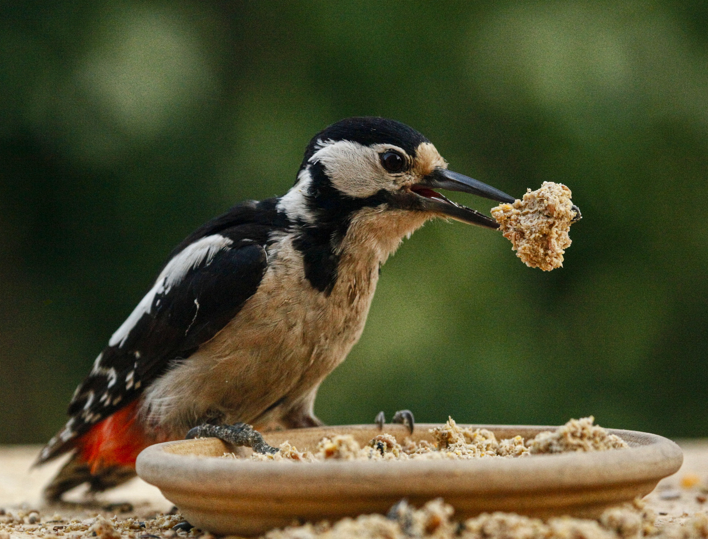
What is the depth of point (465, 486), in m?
3.016
